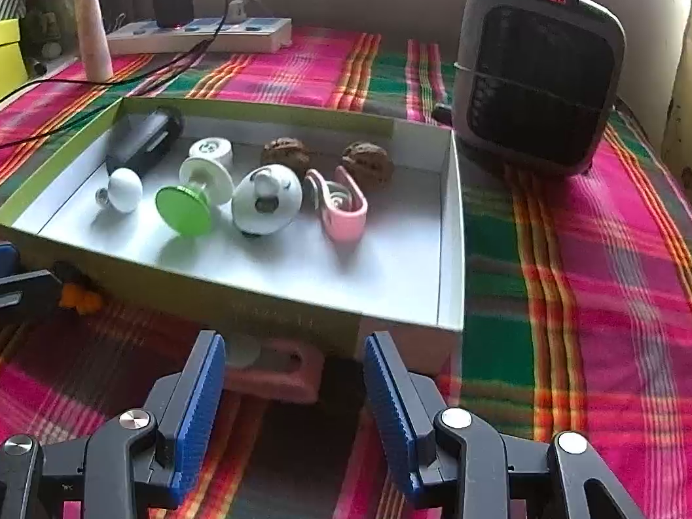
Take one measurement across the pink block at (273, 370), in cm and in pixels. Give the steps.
Physical size ≈ 2.4 cm
Endpoints: (269, 400), (278, 338)
Apparent size = √((278 − 269)² + (400 − 338)²) = 63 px
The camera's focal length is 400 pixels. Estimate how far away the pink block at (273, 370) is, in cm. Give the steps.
Depth = focal length × physical size ÷ apparent size = 400 × 2.4 ÷ 63 = 15.2 cm
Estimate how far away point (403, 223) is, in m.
0.22
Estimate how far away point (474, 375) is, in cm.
15.3
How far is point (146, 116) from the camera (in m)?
0.28
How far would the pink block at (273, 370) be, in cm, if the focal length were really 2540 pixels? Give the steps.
Depth = focal length × physical size ÷ apparent size = 2540 × 2.4 ÷ 63 = 96.8 cm
